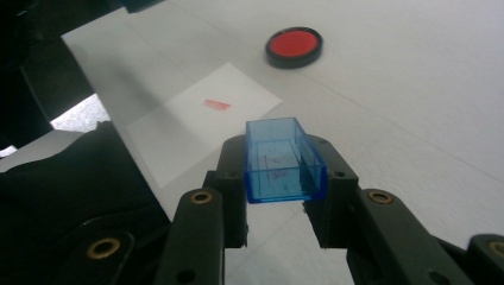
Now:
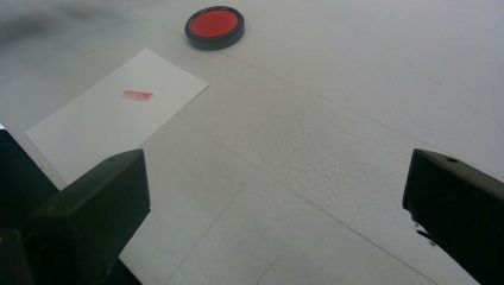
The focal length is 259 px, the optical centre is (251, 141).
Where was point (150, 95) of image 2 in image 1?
[227, 106]
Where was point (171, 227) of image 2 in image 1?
hidden
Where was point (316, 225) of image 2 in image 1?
hidden
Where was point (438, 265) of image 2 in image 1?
out of view
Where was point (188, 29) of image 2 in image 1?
[268, 47]
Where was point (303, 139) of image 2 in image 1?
[372, 167]
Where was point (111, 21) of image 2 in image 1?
[200, 36]
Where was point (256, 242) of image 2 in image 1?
[313, 262]
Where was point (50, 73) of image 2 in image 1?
[148, 78]
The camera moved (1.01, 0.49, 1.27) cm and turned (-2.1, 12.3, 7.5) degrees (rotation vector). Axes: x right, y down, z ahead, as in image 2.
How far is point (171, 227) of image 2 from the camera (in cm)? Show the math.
In image 1: hidden, so can't triangulate
Depth by eye ≈ 18.2 cm
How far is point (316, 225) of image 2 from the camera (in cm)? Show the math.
In image 1: hidden, so can't triangulate
Depth by eye ≈ 17.3 cm
